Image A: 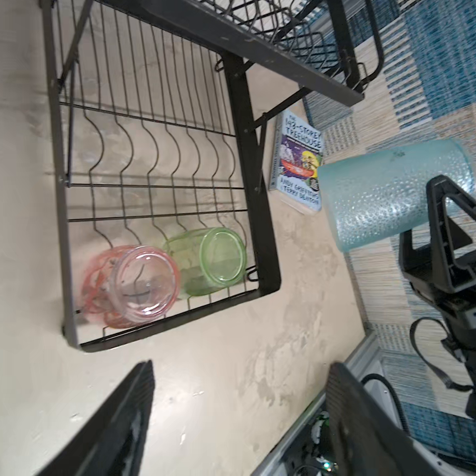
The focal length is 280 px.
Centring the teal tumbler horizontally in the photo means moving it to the left.
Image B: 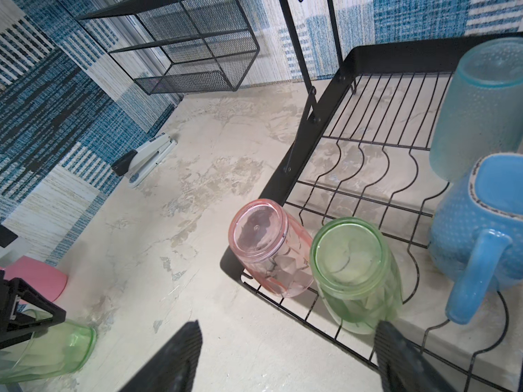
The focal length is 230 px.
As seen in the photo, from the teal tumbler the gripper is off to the left.
